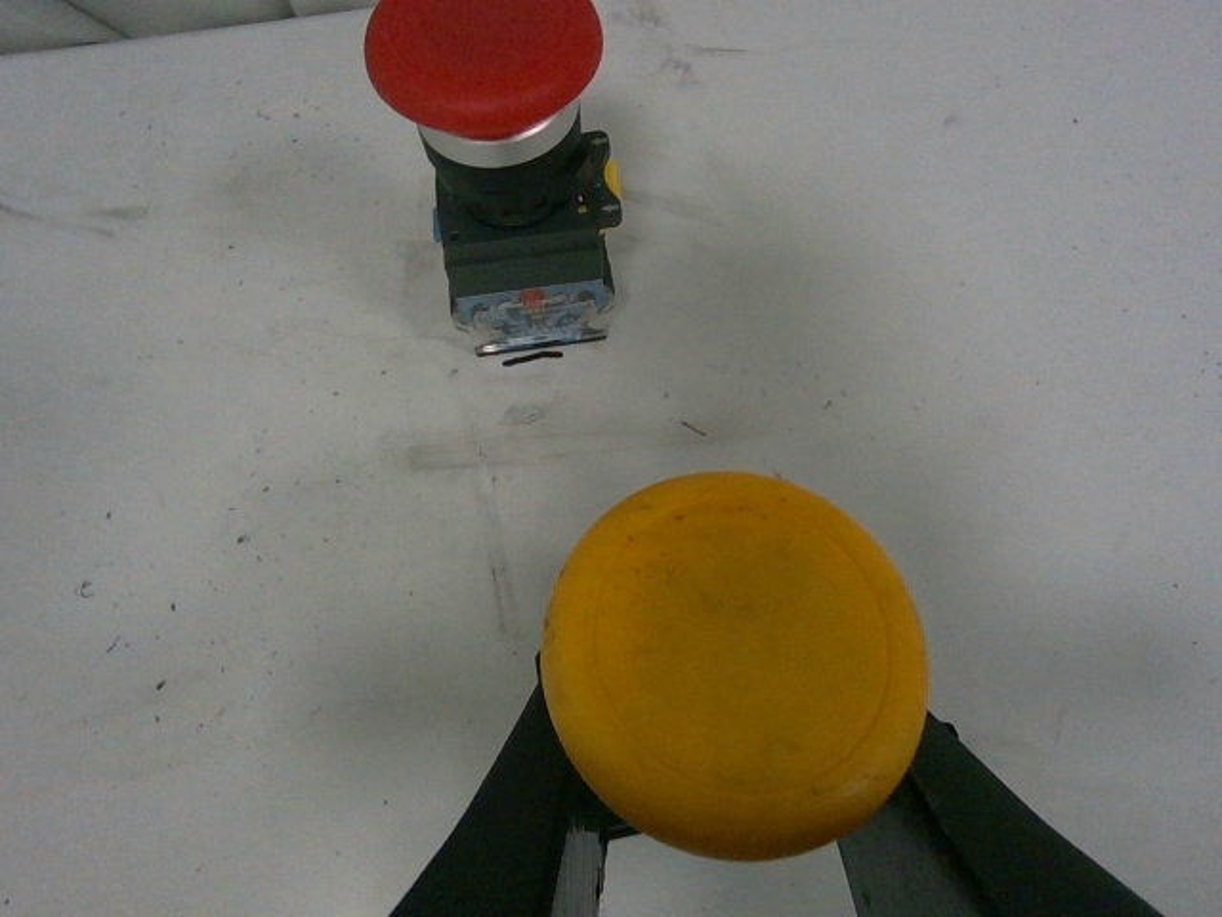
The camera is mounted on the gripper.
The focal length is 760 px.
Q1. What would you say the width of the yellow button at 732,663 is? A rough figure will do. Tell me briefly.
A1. Maybe 3 cm.

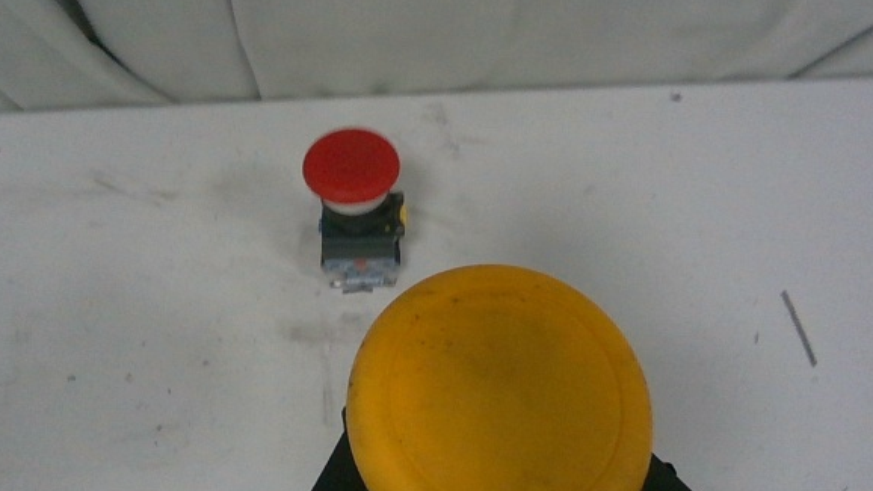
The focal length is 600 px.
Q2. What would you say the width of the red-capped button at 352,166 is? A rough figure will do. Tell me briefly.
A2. Maybe 4 cm.

